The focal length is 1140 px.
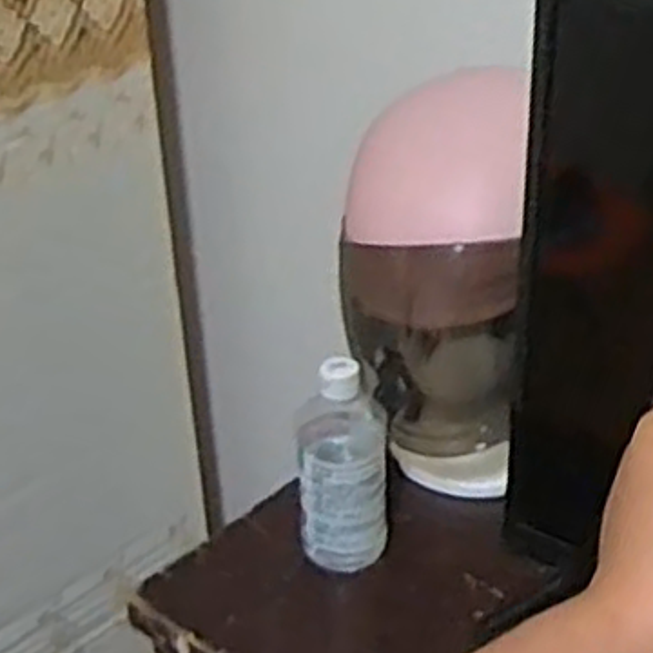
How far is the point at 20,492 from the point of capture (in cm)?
131.3

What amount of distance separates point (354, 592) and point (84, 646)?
600 millimetres

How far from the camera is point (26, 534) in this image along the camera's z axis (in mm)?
1332

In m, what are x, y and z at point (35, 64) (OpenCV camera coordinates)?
(-0.277, -0.250, 1.141)

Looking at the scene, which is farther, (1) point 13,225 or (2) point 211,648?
(1) point 13,225

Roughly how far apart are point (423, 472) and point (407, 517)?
4.2cm

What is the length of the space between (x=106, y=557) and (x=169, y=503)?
10.7 centimetres

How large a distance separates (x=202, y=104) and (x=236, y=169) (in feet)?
0.295

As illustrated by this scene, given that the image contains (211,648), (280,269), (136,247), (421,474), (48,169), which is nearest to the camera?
(211,648)

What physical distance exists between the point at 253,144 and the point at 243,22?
0.145 meters

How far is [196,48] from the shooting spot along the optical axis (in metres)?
1.379

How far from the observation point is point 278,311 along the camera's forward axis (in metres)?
1.511

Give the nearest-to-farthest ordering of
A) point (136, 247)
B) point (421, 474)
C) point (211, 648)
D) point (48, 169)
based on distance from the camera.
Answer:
1. point (211, 648)
2. point (421, 474)
3. point (48, 169)
4. point (136, 247)

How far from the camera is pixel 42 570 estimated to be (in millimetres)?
1358

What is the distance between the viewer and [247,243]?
148.3 centimetres

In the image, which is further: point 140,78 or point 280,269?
point 280,269

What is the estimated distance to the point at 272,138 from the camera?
143.9cm

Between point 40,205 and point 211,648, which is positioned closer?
point 211,648

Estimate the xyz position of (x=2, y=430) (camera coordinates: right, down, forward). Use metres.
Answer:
(-0.353, 0.116, 1.275)

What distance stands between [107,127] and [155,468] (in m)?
0.438

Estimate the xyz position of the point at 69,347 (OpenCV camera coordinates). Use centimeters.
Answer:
(-28.6, 2.5, 130.3)

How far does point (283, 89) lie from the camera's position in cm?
142.2

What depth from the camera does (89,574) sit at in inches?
55.13
